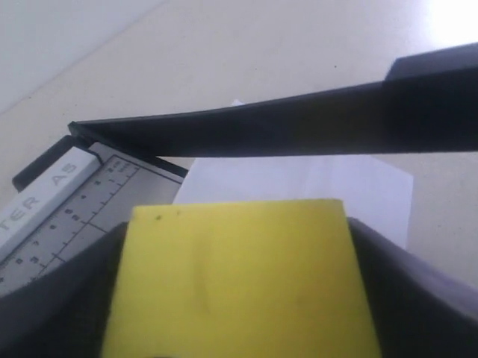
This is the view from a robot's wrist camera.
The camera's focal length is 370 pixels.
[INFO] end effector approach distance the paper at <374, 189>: 12.1cm
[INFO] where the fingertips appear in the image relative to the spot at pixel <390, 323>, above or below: Above
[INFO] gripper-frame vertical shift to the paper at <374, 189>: Down by 3.0cm
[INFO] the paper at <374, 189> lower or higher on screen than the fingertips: Higher
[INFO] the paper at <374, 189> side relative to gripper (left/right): Right
